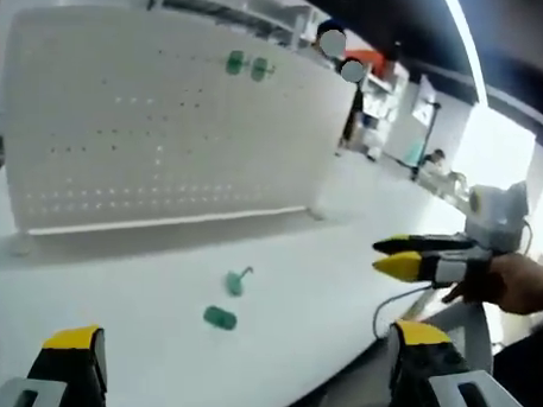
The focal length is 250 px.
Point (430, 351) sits 7.1cm from the camera.
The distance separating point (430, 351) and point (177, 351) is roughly 26.9cm.
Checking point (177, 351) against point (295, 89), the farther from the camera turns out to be point (295, 89).
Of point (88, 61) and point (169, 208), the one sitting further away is point (169, 208).
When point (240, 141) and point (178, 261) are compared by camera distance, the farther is point (240, 141).
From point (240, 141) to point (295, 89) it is 15.8cm.
